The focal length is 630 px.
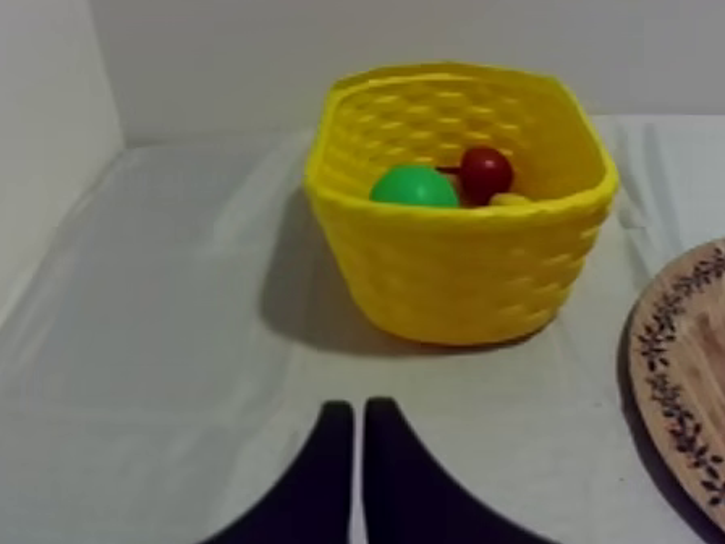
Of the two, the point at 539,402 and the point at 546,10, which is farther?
the point at 546,10

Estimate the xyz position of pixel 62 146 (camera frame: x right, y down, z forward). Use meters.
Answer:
(-0.316, -0.134, 0.599)

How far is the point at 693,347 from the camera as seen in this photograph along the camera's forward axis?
36.9 centimetres

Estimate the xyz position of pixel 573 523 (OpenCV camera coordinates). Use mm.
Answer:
(110, 129, 291)

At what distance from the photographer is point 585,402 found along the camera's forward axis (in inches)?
14.08

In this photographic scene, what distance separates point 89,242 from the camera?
1.881ft

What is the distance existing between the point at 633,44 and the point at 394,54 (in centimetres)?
27.1

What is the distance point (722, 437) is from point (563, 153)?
0.791ft

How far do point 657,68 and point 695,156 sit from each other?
0.125 meters

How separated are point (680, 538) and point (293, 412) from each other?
23.6 centimetres

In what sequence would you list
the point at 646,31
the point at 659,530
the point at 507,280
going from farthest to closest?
the point at 646,31
the point at 507,280
the point at 659,530

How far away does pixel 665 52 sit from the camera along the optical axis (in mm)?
620

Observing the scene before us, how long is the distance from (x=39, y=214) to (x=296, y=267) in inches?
10.90

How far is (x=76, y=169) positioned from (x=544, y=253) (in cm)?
50.9

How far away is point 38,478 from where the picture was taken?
34.8 centimetres

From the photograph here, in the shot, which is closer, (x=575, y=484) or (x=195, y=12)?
(x=575, y=484)

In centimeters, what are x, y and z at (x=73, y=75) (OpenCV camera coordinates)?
(-31.7, -21.8, 61.4)

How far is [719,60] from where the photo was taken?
0.614 metres

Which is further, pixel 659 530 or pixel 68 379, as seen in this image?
pixel 68 379

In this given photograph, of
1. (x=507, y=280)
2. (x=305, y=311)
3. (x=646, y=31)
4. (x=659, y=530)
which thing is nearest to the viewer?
(x=659, y=530)

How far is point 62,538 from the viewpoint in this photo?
0.311 metres

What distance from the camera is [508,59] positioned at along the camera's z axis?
2.130 feet

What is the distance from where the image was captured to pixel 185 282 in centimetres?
49.9
